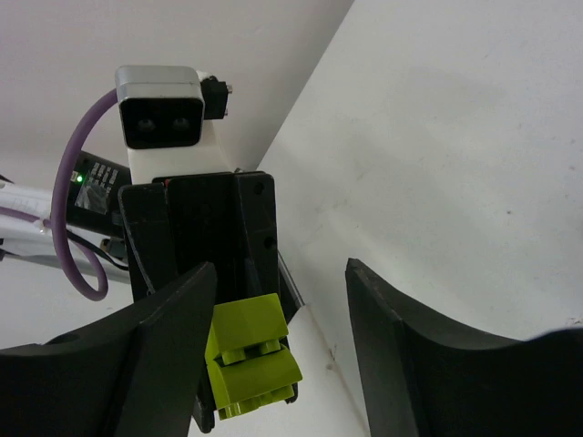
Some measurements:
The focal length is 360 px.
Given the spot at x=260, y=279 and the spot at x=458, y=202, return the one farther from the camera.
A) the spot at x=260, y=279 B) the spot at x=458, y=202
B)
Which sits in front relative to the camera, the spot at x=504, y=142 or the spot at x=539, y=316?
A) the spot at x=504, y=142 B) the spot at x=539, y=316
B)
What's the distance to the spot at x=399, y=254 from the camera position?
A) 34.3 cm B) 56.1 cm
A)
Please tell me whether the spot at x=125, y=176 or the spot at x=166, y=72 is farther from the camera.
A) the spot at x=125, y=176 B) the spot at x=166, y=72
A)
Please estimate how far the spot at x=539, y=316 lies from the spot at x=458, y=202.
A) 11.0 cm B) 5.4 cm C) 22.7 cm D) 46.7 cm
A)
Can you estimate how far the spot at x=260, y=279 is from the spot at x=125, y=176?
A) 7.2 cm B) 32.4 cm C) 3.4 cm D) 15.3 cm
D)
